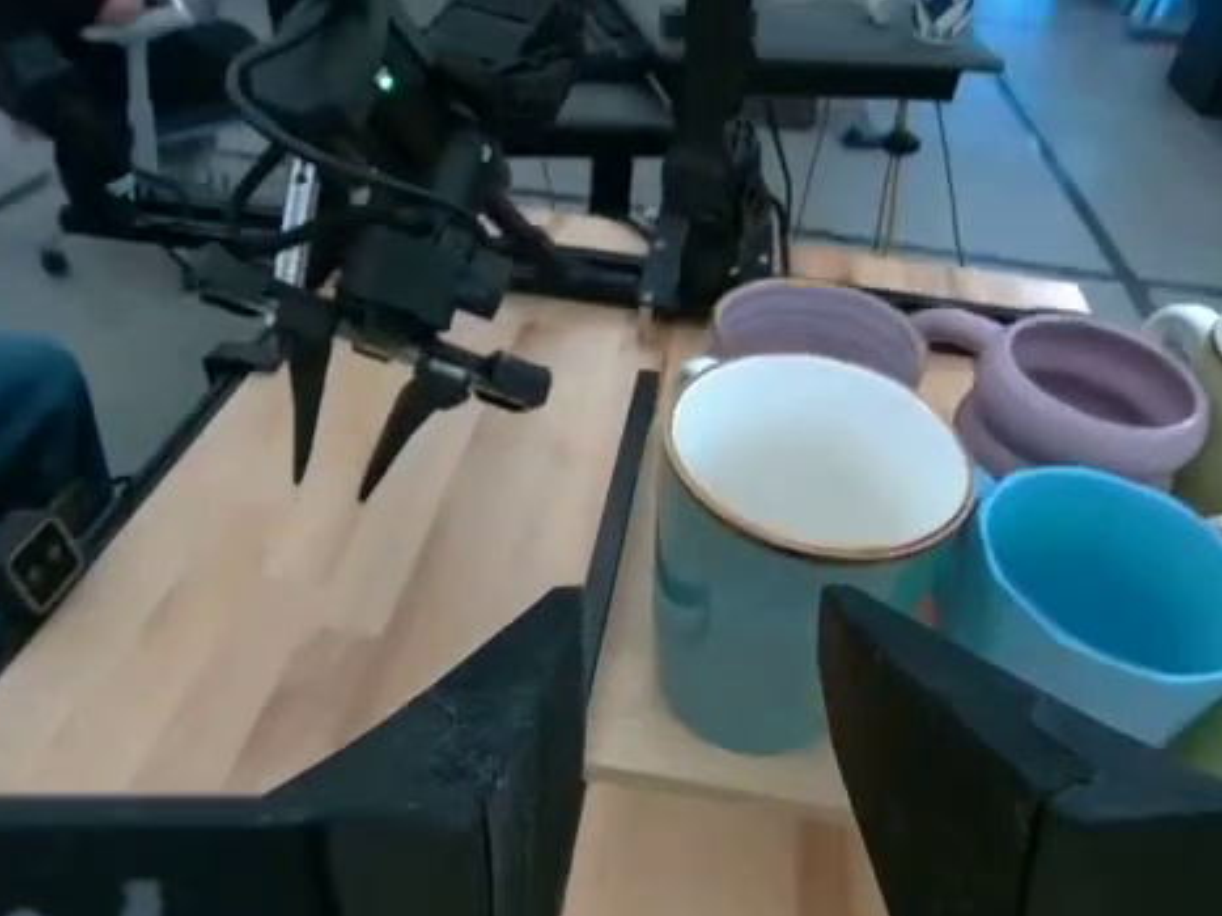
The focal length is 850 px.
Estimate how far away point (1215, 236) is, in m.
2.91
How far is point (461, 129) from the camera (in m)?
0.43
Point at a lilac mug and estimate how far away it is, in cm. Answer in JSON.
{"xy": [1095, 372], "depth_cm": 35.0}
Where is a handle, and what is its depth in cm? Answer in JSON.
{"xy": [1181, 323], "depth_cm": 36.4}
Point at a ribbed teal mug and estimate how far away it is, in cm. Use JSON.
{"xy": [815, 493], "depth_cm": 24.5}
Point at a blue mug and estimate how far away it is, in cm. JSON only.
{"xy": [1100, 595], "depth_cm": 31.2}
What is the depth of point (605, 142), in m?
1.07
